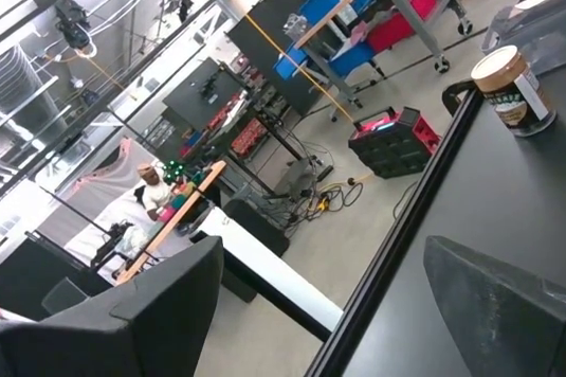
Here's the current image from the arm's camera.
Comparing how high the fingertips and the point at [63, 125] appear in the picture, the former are lower.
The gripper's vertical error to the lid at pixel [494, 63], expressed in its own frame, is 5.9 centimeters up.
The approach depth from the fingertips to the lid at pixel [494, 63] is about 36.2 centimeters.
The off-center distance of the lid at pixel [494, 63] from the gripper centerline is 24.1 centimeters right.
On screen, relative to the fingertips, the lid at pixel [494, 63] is higher.
